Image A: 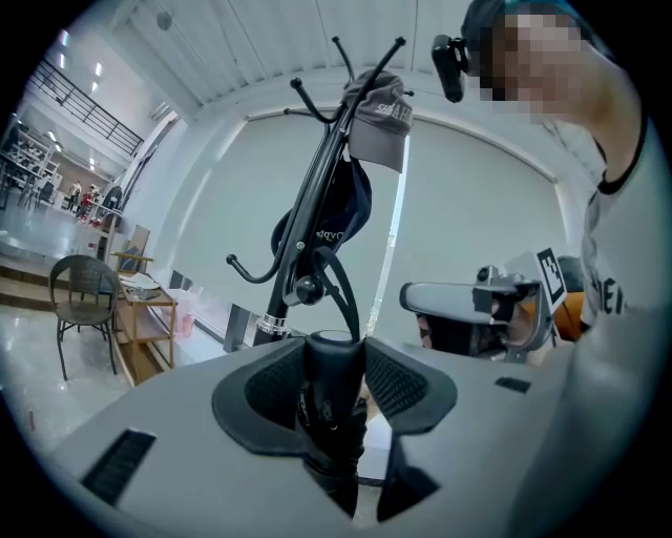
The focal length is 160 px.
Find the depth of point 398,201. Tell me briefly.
Roughly 882 millimetres from the viewpoint.
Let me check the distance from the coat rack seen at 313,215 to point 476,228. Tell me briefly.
It's about 1063 millimetres.
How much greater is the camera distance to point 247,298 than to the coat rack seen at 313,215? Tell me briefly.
About 678 millimetres further away.
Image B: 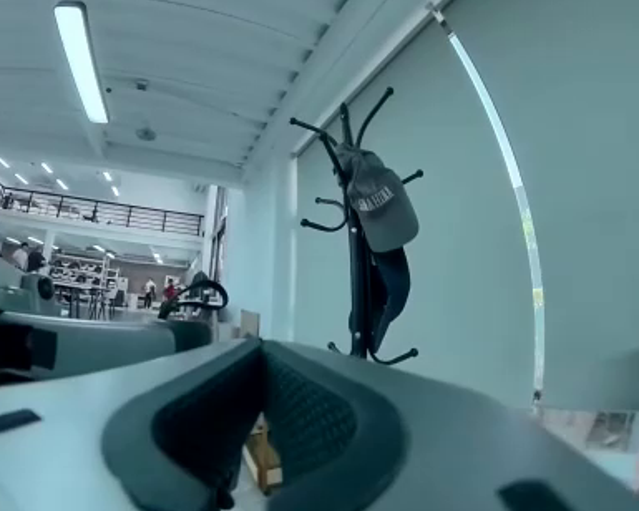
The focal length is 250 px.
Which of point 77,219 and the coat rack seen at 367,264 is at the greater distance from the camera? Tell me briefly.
Farther: point 77,219
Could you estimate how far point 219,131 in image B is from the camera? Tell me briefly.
I'd say 2376 millimetres.
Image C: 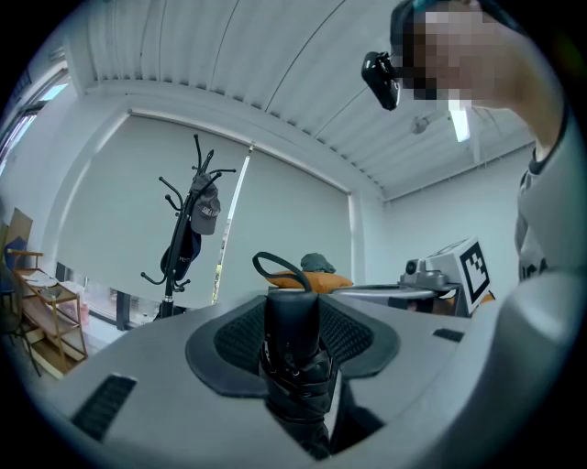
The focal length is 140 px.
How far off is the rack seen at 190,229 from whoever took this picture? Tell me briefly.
Approximately 549 millimetres.
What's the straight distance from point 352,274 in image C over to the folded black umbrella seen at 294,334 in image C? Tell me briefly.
The distance is about 2137 millimetres.
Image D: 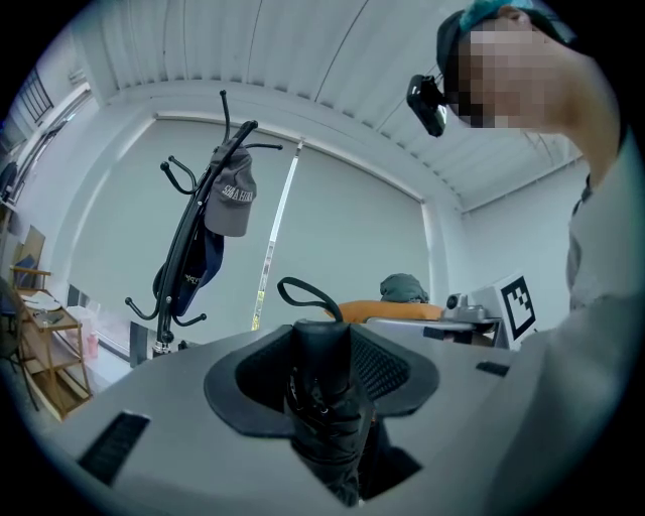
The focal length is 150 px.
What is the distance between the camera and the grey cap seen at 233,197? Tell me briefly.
It's 327 millimetres away.
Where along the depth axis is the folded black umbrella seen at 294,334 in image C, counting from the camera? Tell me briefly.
About 87 millimetres.
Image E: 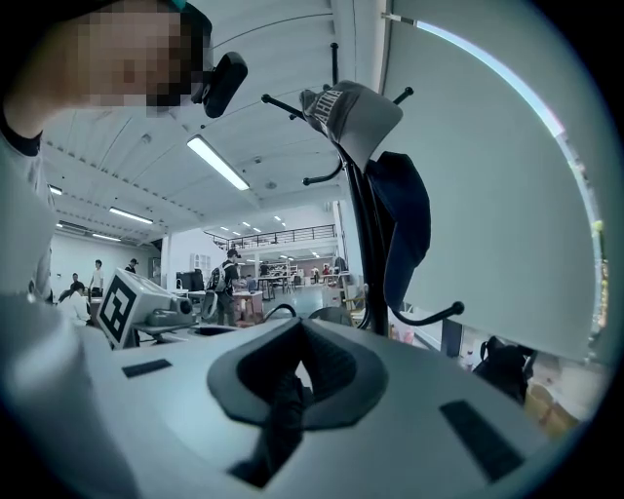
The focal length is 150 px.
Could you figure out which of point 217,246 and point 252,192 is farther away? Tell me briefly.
It would be point 217,246.
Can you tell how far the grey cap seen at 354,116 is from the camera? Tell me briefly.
The depth is 163 millimetres.
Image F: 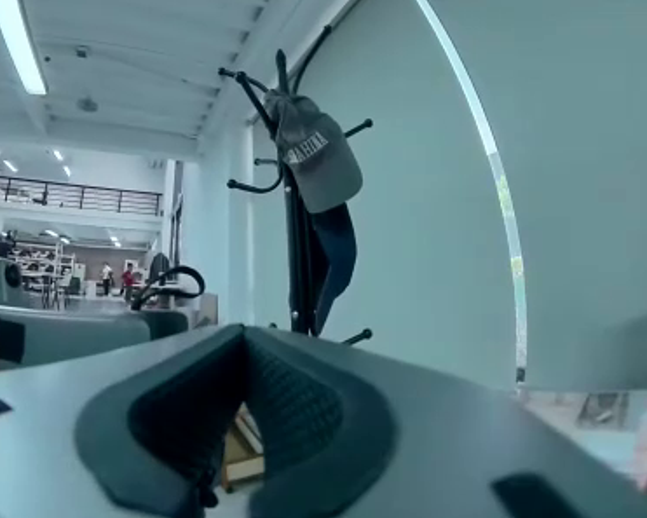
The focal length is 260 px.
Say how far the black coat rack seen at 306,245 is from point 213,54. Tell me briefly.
2068 millimetres
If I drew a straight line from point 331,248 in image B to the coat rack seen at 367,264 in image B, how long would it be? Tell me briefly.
It comes to 1203 millimetres.
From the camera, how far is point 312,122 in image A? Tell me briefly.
I'd estimate 1128 millimetres.
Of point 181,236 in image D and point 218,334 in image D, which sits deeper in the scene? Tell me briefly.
Point 218,334 in image D is deeper.
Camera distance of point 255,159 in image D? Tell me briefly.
Point 255,159 in image D sits about 1110 millimetres away.
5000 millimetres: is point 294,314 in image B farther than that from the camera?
no
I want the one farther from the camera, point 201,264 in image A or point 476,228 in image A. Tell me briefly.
Point 201,264 in image A lies farther out.
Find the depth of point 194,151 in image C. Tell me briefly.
Depth: 1158 millimetres.
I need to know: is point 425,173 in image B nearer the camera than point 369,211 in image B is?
no
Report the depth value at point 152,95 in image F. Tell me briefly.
Roughly 1824 millimetres.
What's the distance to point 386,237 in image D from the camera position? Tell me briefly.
It's 1418 millimetres away.
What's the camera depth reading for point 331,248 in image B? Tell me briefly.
1809 millimetres or so.
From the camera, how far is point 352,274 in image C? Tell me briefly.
I'd estimate 1930 millimetres.
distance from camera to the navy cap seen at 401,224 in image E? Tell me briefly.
Depth: 175 millimetres.
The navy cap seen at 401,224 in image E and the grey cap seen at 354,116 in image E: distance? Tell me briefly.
Just about 169 millimetres.
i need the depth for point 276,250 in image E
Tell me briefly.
Close to 3689 millimetres.
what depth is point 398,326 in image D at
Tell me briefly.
Close to 118 millimetres.
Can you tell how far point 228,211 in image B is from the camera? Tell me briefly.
3216 millimetres.
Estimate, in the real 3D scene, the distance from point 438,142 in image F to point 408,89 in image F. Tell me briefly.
Close to 272 millimetres.
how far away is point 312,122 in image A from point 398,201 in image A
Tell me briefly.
Around 1092 millimetres.
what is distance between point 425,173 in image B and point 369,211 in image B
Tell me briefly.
Somewhere around 816 millimetres.
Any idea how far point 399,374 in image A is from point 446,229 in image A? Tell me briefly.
~998 millimetres
